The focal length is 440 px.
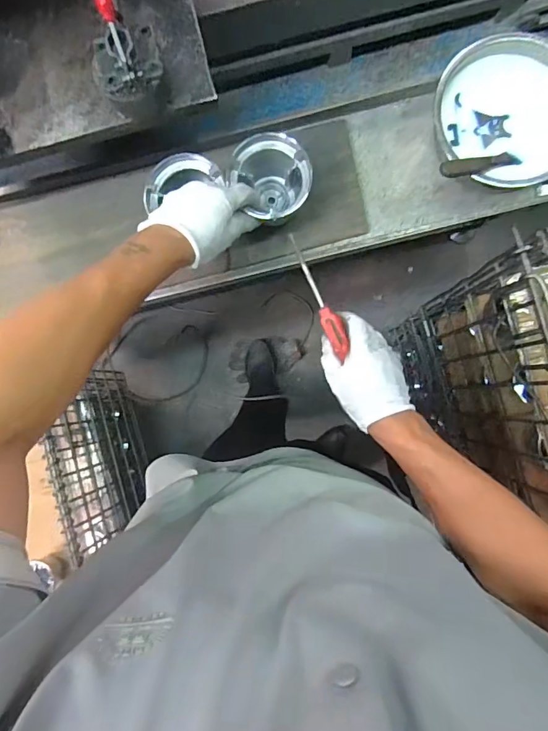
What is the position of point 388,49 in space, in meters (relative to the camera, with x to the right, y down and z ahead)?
(0.162, -0.446, 0.623)

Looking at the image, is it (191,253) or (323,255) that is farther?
(323,255)

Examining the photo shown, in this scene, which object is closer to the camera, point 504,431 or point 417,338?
point 504,431

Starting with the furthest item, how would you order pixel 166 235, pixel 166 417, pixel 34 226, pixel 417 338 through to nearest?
1. pixel 166 417
2. pixel 417 338
3. pixel 34 226
4. pixel 166 235

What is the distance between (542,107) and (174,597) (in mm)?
625

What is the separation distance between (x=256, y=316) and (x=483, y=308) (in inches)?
29.60

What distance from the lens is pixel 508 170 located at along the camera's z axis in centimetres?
50.3

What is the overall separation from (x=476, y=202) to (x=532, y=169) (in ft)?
0.234

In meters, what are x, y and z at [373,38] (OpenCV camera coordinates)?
(0.136, -0.449, 0.606)

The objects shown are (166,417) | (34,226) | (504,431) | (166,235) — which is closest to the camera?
(166,235)

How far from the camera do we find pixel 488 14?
606 millimetres

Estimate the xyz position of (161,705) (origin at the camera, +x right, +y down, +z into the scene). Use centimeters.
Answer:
(-4.3, 13.0, 16.8)

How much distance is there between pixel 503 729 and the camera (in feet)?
0.569

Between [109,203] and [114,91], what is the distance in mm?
179

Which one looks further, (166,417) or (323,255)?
(166,417)

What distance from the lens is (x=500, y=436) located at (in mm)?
709

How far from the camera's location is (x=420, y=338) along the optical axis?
3.000 ft

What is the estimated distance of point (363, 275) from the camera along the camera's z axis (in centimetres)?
137.1

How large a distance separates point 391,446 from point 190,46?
0.458 m

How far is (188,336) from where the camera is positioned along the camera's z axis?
1344 mm

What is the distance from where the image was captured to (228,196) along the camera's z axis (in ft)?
1.476

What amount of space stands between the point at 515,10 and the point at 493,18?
2.7 cm

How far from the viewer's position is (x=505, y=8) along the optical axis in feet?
1.972
